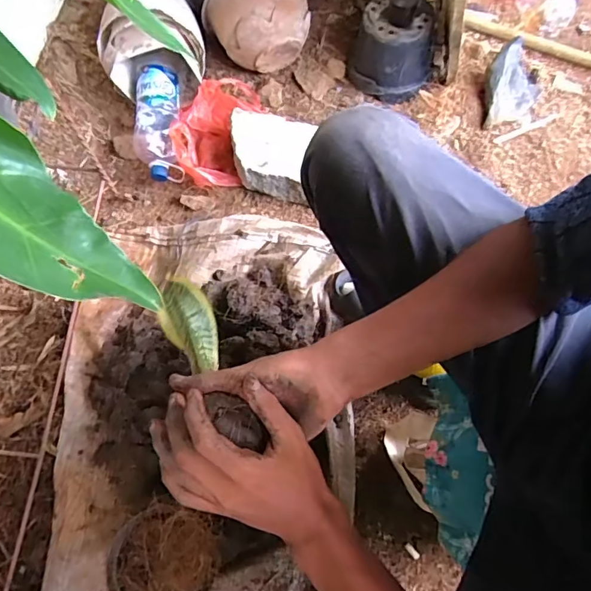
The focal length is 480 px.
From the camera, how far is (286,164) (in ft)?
2.896

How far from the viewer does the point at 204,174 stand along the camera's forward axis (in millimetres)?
921

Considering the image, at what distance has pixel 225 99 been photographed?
99.5 cm

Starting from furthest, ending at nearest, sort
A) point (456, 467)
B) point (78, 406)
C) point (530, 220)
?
1. point (78, 406)
2. point (456, 467)
3. point (530, 220)

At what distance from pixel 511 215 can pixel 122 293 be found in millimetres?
342

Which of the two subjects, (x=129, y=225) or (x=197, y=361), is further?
(x=129, y=225)

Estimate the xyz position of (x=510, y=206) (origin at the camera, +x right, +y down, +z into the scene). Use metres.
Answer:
(0.197, -0.081, 0.441)

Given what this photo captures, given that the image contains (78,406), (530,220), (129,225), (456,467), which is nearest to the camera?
(530,220)

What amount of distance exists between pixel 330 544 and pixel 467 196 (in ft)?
1.034

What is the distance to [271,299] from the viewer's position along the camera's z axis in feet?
2.834

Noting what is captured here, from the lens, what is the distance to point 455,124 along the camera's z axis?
962mm

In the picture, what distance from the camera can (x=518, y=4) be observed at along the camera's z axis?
109.7 cm

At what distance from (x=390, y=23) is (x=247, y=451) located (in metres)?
0.873

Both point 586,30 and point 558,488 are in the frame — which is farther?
point 586,30

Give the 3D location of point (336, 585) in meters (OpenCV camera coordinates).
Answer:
(0.030, 0.210, 0.337)

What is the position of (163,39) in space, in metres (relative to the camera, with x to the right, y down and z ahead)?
(-0.137, -0.265, 0.507)

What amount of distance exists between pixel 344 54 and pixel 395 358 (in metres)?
0.885

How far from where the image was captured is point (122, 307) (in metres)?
0.856

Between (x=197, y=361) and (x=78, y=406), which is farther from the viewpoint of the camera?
(x=78, y=406)

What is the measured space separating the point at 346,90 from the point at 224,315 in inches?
21.58

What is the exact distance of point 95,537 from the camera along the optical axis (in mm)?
715

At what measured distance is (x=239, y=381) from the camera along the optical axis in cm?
37.2

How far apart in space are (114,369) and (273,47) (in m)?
0.670
